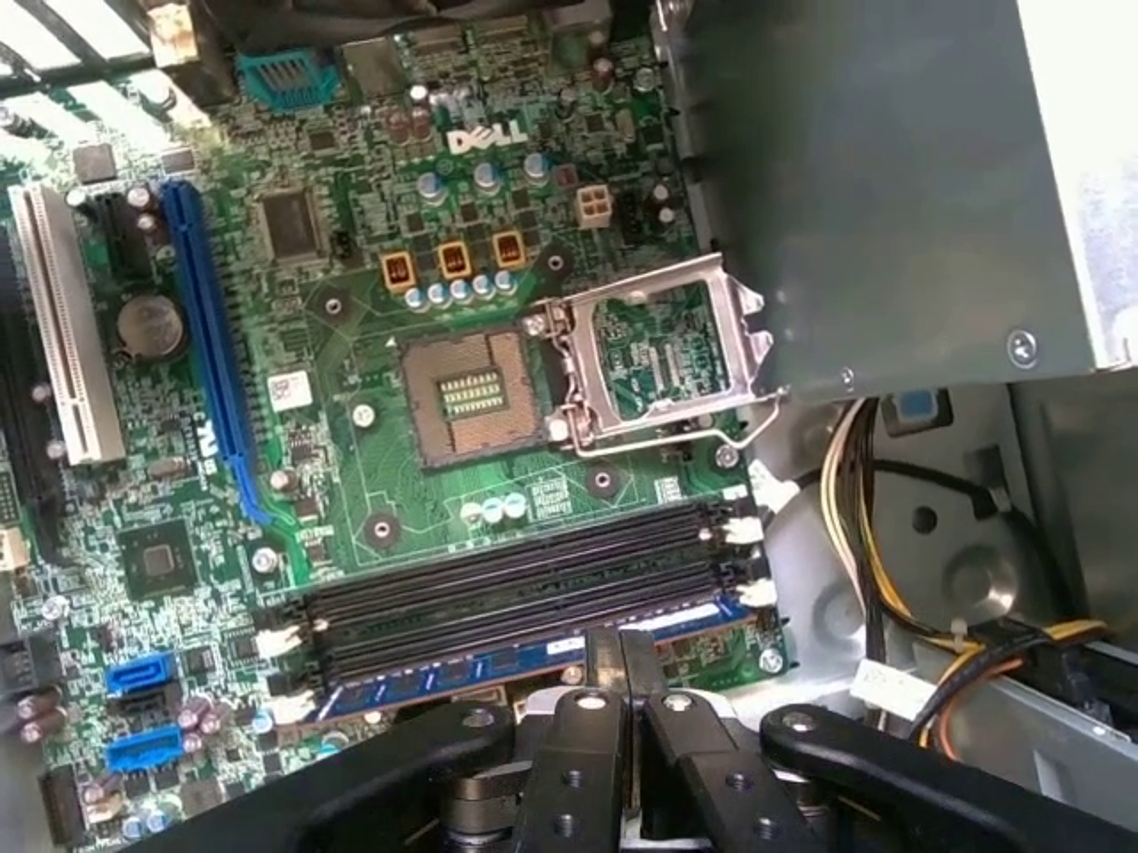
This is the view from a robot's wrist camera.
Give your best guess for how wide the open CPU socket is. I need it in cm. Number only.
4.0
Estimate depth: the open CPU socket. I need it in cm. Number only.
23.5
